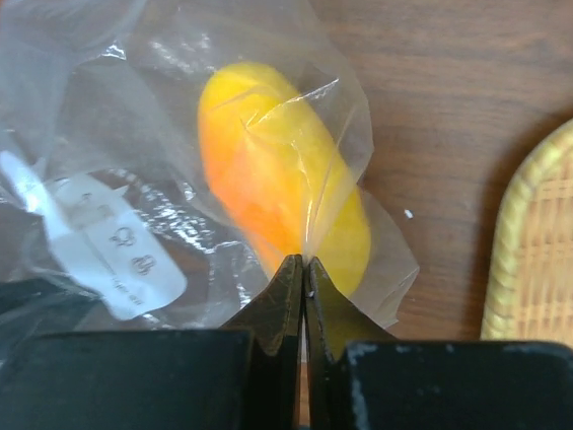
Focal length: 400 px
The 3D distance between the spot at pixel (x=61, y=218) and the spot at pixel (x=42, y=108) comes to 6cm.
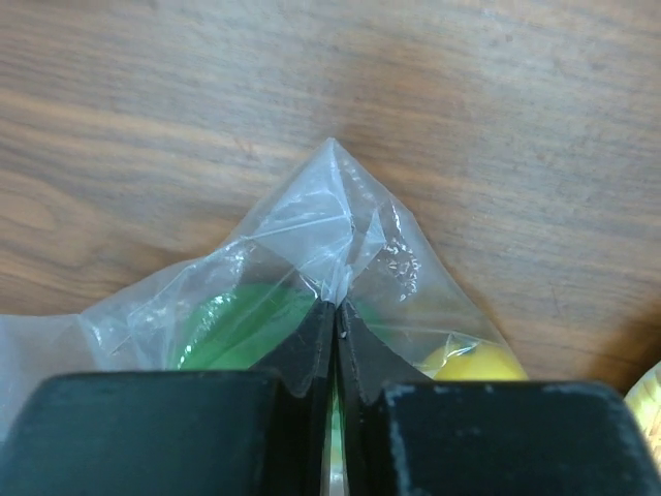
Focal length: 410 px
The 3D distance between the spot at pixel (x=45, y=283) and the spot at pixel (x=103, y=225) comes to 6cm.
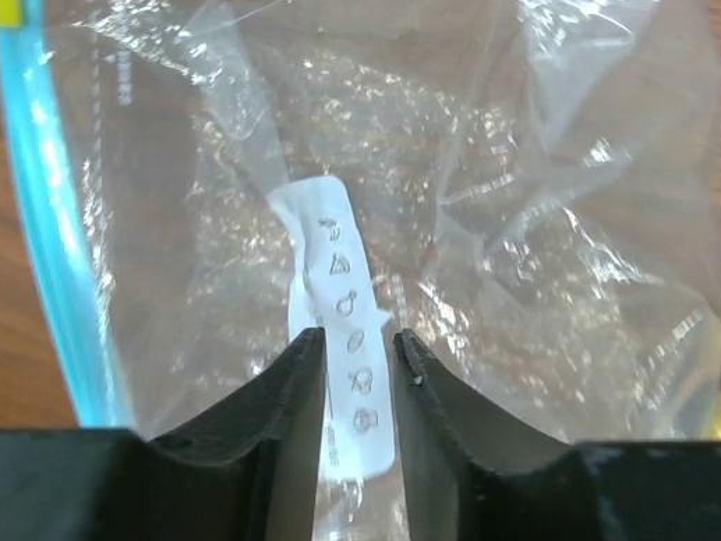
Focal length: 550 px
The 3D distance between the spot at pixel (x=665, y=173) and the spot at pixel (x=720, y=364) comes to 8cm.
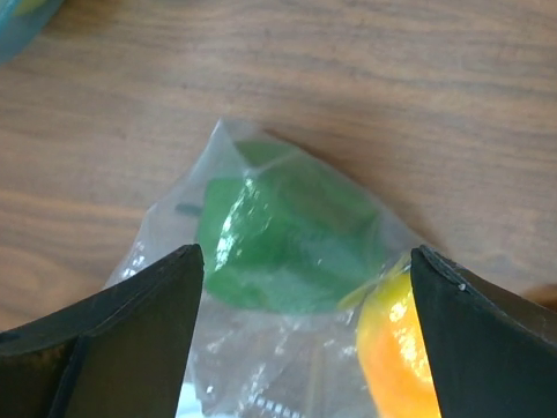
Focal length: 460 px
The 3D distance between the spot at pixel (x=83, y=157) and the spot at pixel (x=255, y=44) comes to 12cm.
